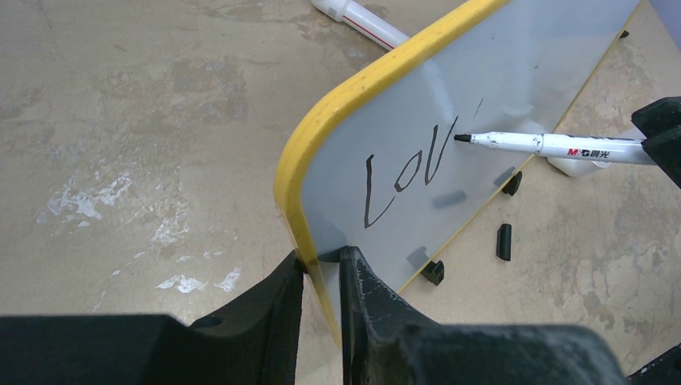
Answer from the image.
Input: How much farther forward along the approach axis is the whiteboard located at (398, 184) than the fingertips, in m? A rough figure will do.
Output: 0.02 m
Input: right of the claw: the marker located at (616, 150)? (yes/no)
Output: yes
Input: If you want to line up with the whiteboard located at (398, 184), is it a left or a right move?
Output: right
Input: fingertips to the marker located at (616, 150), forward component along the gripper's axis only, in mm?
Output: 24 mm
